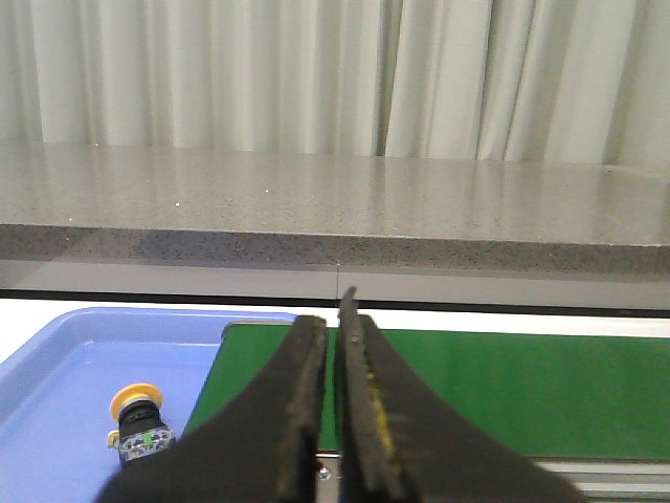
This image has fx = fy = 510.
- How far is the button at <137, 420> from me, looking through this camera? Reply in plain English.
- Roughly 0.379 m from the viewpoint.
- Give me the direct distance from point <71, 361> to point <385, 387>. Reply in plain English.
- Best guess: 0.504 m.
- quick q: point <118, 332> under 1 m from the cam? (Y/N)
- Y
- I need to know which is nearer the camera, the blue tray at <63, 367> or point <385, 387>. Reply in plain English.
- That's point <385, 387>.
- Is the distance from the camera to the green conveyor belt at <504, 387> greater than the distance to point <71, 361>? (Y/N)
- N
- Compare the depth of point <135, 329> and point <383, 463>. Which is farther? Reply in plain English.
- point <135, 329>
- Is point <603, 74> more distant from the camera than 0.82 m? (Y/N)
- Y
